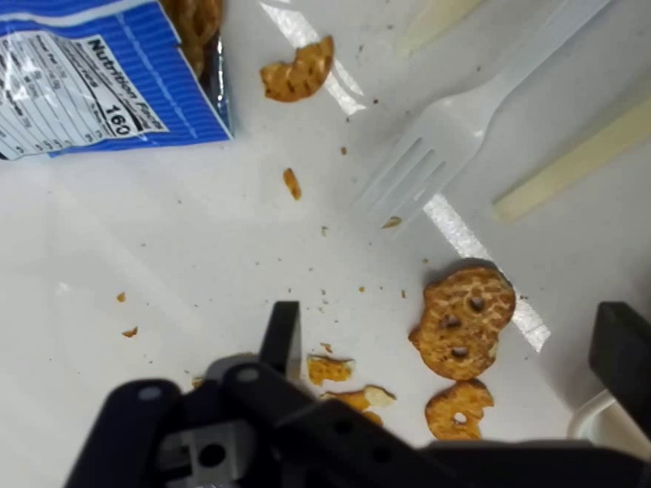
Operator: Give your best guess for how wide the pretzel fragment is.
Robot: 16 mm
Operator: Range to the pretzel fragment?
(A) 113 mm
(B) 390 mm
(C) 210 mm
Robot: (C)
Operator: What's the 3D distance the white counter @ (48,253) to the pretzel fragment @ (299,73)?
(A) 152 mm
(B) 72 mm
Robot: (A)
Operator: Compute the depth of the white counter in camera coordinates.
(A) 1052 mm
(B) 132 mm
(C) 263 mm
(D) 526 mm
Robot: (C)
